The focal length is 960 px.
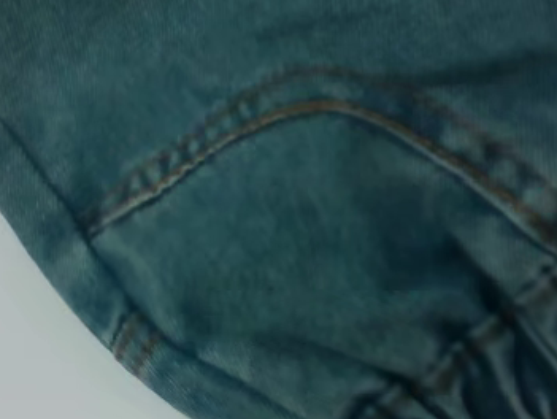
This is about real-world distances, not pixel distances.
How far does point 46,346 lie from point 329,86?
0.316 feet

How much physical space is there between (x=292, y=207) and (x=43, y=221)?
0.066 m

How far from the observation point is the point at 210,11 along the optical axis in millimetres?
242

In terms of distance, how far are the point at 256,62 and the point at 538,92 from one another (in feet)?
0.219

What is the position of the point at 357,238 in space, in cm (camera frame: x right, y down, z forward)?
(1.9, 0.7, 22.8)

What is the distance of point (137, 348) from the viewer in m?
0.237

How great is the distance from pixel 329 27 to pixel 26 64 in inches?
3.07

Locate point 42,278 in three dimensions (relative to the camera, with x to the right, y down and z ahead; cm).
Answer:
(-6.1, 1.8, 24.4)

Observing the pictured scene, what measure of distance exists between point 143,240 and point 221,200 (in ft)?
0.073

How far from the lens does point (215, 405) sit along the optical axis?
0.759 feet

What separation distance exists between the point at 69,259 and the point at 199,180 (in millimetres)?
40

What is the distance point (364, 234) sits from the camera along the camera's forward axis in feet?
0.749

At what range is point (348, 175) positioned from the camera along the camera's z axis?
0.231 meters

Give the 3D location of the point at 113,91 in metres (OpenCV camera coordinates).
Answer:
(-0.042, -0.030, 0.244)

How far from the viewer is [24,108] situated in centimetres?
24.7

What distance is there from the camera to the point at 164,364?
235 mm

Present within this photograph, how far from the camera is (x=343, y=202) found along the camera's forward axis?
23.0 centimetres

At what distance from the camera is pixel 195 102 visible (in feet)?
0.795
